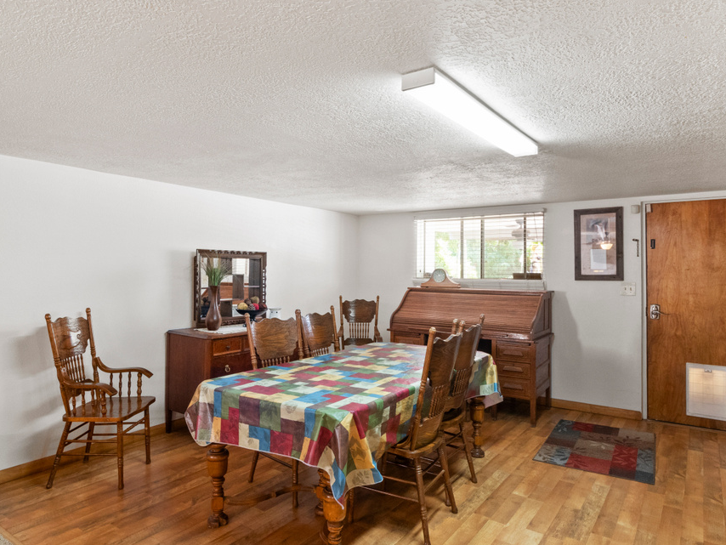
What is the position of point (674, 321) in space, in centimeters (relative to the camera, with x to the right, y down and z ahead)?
(281, 45, 443)

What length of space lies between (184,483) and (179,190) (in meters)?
2.34

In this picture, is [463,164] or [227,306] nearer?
[463,164]

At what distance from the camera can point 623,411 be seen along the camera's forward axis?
181 inches

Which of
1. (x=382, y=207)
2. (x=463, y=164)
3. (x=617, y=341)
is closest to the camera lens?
(x=463, y=164)

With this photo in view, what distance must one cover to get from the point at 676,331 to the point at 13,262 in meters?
5.25

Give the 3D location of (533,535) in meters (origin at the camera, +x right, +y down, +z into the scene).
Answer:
(0.87, 1.34, 2.45)

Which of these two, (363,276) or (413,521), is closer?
(413,521)

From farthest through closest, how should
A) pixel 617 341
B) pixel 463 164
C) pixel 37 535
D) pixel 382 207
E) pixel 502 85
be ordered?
pixel 382 207 > pixel 617 341 > pixel 463 164 > pixel 37 535 > pixel 502 85

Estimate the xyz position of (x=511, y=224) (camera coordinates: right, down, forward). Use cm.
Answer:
(156, -50, 519)

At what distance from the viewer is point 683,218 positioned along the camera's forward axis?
14.4 ft

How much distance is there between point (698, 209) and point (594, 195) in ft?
2.80

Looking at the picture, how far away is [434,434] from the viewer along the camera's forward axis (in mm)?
2585

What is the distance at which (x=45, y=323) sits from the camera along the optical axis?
3314 mm

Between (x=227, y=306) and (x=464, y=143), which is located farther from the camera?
(x=227, y=306)

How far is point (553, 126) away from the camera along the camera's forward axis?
2473mm

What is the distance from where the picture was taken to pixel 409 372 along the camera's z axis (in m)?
2.82

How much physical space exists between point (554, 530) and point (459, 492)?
0.60 meters

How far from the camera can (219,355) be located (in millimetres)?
3845

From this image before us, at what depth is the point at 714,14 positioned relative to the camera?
4.51ft

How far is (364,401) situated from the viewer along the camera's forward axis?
2.19 meters

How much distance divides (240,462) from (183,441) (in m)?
0.70

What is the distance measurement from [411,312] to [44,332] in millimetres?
3259
